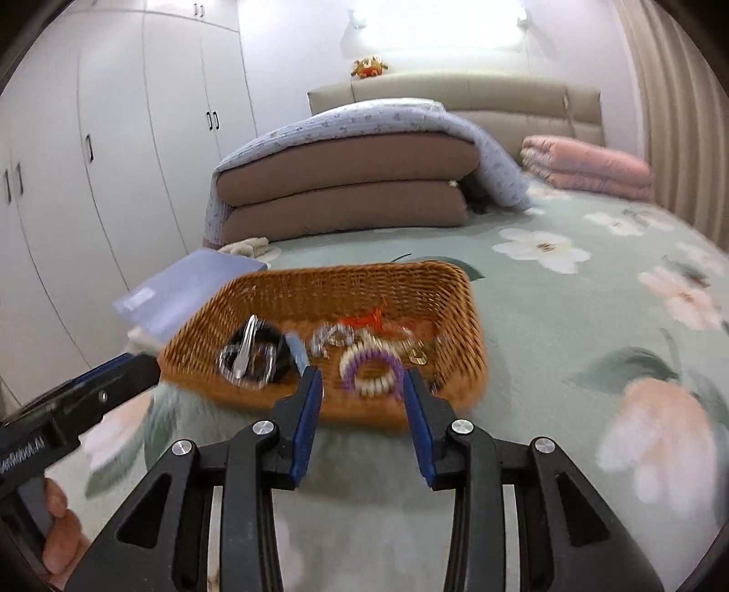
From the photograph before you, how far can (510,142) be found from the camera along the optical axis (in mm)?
1226

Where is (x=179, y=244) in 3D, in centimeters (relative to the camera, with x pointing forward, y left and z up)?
(116.8, 92.3, 29.4)

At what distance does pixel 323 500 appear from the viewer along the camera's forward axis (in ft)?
0.522

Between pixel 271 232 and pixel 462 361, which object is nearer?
pixel 462 361

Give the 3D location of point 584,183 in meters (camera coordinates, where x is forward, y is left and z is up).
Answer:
(0.811, -0.919, 0.499)

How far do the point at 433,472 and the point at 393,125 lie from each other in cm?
61.6

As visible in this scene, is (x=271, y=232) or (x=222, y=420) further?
(x=271, y=232)

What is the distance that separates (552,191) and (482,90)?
82.3 cm

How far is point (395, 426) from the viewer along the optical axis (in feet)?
0.597

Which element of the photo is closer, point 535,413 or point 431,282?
point 535,413

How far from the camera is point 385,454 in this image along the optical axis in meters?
0.186

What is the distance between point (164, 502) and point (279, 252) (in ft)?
1.925

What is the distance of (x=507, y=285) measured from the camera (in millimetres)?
349

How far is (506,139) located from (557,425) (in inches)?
63.11

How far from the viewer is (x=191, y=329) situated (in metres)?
0.263

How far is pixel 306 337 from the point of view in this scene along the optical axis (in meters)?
0.304

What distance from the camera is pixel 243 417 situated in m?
0.231

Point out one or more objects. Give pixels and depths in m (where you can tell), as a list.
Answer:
- brown wicker basket [319, 283]: 0.322 m
- pink quilt [588, 164]
- lavender flat box [182, 287]: 0.412 m
